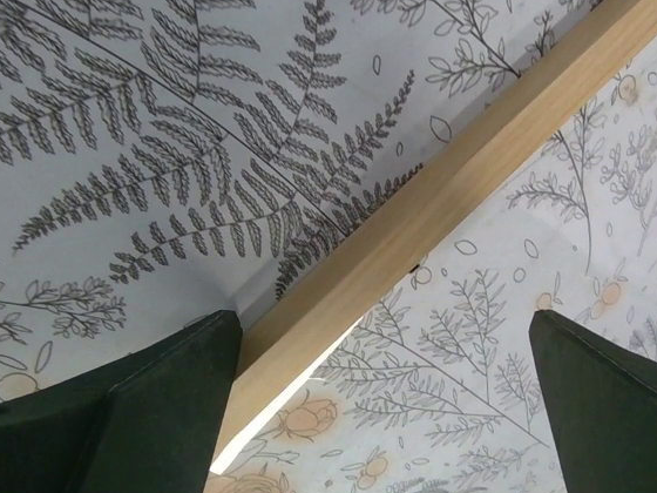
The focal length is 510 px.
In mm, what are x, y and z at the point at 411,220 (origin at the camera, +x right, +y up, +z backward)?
(25, 8, -152)

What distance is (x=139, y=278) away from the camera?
0.14m

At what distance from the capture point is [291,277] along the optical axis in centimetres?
15.8

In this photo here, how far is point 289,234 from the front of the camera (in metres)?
0.15

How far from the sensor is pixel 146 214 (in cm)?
13.6

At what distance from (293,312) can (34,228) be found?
6.9cm

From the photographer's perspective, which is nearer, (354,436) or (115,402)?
(115,402)

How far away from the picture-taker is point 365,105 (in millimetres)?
145

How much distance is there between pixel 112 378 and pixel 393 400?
0.397 ft

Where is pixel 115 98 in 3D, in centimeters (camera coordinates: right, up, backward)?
(-4.9, 3.4, -12.4)

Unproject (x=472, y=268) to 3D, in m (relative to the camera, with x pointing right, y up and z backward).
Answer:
(0.053, -0.008, -0.182)

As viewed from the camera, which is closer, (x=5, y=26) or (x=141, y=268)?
(x=5, y=26)

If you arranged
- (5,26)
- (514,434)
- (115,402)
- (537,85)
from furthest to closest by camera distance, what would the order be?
1. (514,434)
2. (537,85)
3. (5,26)
4. (115,402)

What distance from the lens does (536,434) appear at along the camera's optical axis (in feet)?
0.78

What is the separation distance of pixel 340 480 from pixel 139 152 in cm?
14.4

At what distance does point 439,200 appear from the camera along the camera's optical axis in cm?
15.2

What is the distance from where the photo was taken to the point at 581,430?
0.10 meters

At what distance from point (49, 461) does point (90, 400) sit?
0.54 inches

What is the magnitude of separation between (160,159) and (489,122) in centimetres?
9.7

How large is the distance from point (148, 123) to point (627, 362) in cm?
12.0

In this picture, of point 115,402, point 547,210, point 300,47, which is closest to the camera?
point 115,402

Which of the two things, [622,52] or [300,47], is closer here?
[300,47]

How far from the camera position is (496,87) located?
15.7 centimetres
